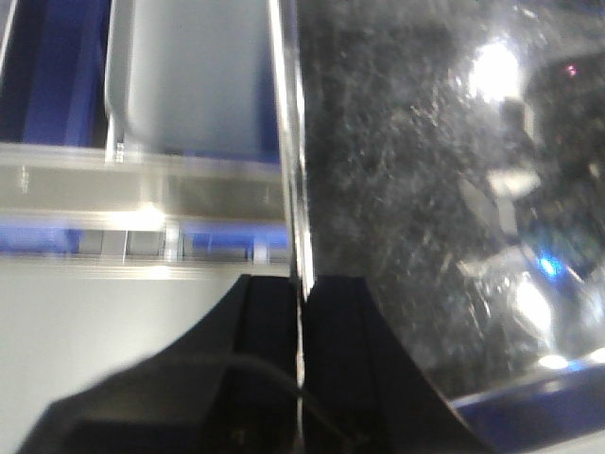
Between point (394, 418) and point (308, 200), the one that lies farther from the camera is point (308, 200).
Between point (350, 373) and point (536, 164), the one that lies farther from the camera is point (536, 164).
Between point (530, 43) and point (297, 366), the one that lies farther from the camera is point (530, 43).
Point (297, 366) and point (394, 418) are 21 mm apart.
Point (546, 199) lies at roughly 226 mm from the camera.
